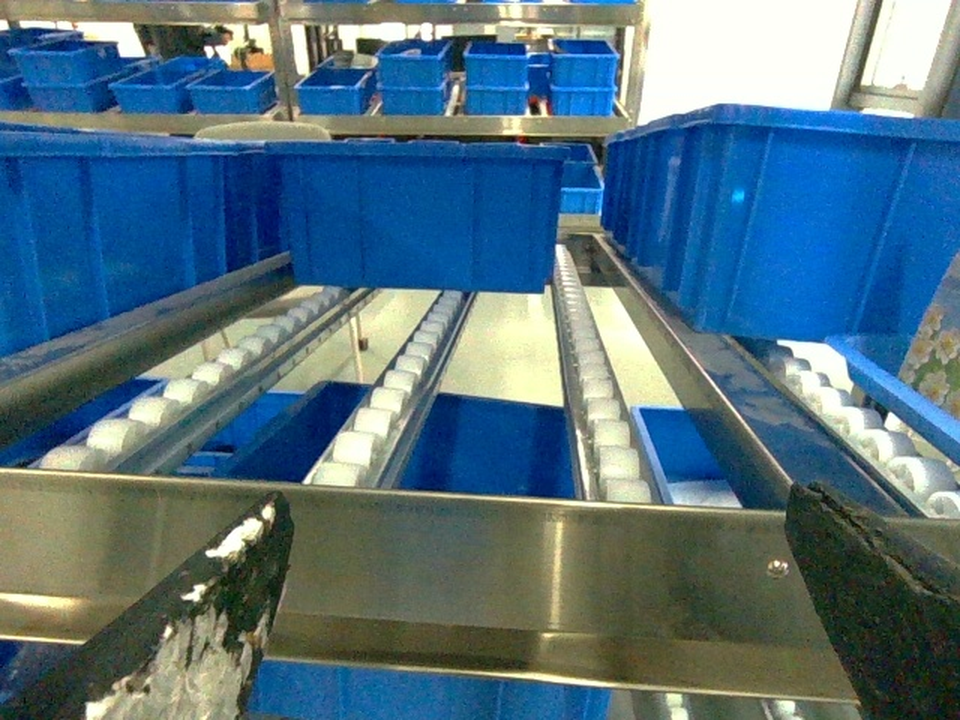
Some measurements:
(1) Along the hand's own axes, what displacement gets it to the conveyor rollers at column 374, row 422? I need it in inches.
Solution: 3.4 inches to the left; 6.3 inches down; 9.9 inches forward
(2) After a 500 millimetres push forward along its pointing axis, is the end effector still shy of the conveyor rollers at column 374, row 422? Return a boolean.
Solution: False
